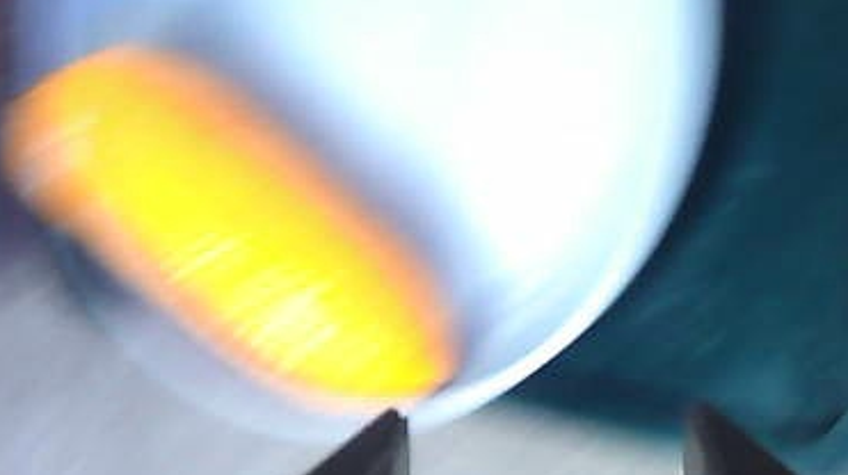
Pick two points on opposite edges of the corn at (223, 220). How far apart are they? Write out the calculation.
Physical span ≈ 13.3 cm
Edge pixels: (42, 82), (440, 385)
Span in pixels = √((440 - 42)² + (385 - 82)²) = 500 px
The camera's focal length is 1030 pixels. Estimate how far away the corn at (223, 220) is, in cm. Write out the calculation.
Depth = focal length × physical span / span in pixels = 1030 × 13.3 / 500 = 27.4 cm
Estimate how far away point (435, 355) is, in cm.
24.9
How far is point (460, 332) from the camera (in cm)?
25.9
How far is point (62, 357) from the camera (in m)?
0.340
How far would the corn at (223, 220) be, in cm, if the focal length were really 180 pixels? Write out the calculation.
Depth = focal length × physical span / span in pixels = 180 × 13.3 / 500 = 4.8 cm
